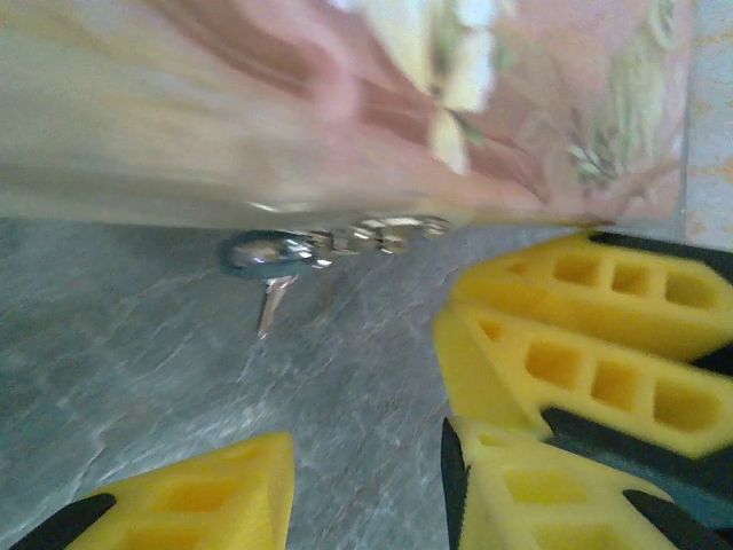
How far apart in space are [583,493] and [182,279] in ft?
0.349

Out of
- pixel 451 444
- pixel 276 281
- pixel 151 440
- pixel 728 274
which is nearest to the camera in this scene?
pixel 451 444

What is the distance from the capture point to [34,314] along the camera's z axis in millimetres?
103

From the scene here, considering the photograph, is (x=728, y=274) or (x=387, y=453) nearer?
(x=728, y=274)

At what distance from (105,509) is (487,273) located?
93 millimetres

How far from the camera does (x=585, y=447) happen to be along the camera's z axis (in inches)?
3.23

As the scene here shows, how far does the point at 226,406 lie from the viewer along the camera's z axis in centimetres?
13.8

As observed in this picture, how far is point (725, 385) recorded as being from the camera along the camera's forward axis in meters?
0.086

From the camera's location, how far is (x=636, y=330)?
0.341 ft

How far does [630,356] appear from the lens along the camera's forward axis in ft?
0.304

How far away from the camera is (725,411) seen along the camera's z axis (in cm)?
8.2

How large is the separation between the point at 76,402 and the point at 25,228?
0.043 m

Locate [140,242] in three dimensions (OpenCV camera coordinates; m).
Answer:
(-0.057, -0.009, 0.117)

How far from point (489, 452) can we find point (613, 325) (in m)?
0.055

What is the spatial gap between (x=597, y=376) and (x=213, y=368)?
0.102 metres

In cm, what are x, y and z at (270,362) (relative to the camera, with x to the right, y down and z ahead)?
(-2.9, 2.8, 14.7)

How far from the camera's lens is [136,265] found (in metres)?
0.117

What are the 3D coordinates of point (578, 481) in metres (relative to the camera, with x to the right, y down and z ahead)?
(0.032, 0.030, 0.065)

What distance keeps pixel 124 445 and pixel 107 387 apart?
0.055ft

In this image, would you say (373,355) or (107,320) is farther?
(373,355)

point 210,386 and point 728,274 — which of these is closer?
point 728,274

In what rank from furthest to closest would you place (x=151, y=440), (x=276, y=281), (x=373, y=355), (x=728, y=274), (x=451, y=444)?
(x=373, y=355)
(x=276, y=281)
(x=151, y=440)
(x=728, y=274)
(x=451, y=444)

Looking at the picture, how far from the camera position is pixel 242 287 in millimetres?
138
